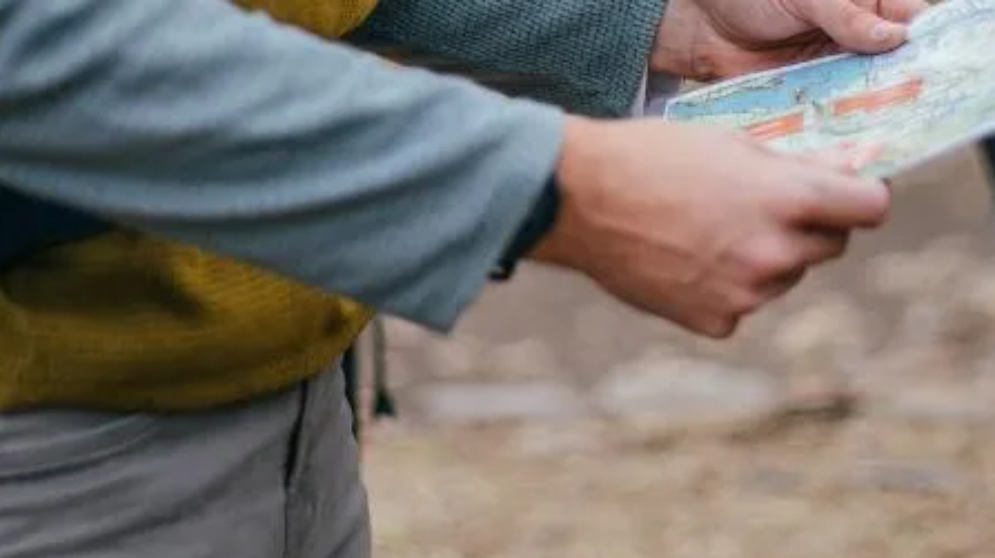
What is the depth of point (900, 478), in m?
5.730
